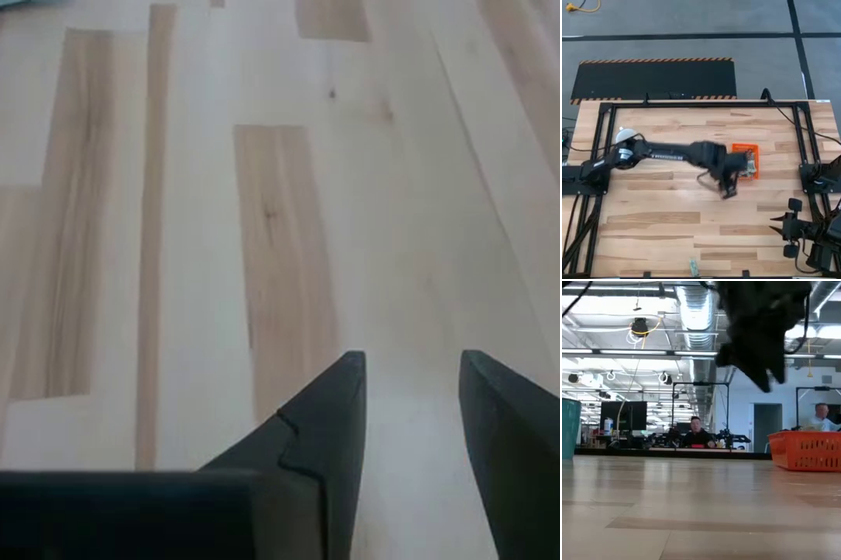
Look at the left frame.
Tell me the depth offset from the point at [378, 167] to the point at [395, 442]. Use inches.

-2.8

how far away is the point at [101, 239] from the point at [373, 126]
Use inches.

6.0

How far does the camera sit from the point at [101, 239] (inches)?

9.4

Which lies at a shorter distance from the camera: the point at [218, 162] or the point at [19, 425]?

point at [19, 425]

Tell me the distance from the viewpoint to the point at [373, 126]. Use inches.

11.1

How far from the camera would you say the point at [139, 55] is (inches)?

11.8

